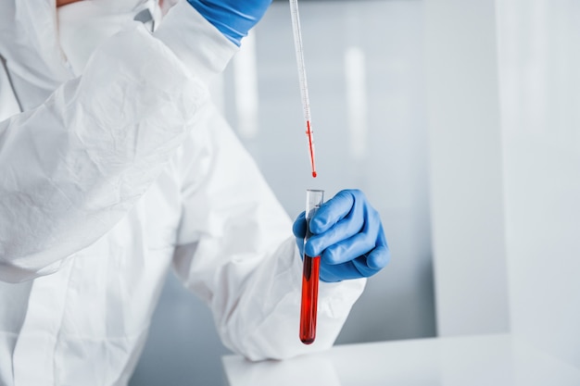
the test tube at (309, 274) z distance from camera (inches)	34.2
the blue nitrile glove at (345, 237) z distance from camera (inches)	36.1
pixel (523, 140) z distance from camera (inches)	48.6
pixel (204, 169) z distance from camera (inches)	46.0
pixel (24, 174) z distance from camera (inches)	31.6
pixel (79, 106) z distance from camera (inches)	31.0
